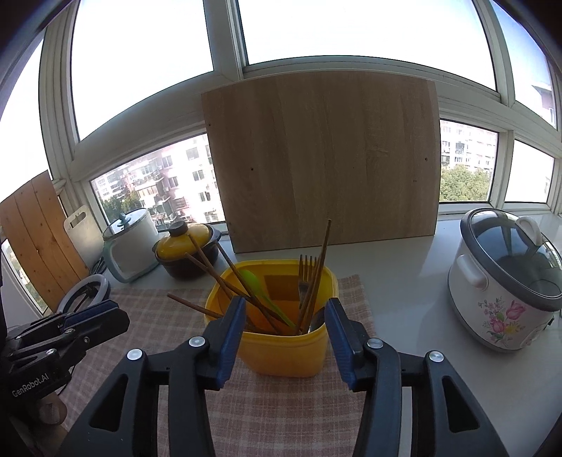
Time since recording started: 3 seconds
Q: What distance is the wooden board at pixel (323, 162) from the camera at in millimeters? Roughly is fine. Don't use digits.
A: four hundred thirty-seven millimetres
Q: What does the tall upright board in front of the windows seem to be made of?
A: Wood
Q: What is the distance between the camera and the green spoon at pixel (256, 285) in millimeters? Roughly is fine. Don't use digits.
A: two hundred eighty-two millimetres
Q: Need depth of the metal fork at pixel (306, 271) from the camera. [millimeters] Roughly is fine. Don't use digits.
A: two hundred seventy-one millimetres
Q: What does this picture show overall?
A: A robot gripper is in front of a container of kitchen utensils on a table, with pots, wooden boards and windows around it.
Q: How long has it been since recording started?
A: 3 seconds
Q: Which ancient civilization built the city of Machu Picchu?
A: The Inca
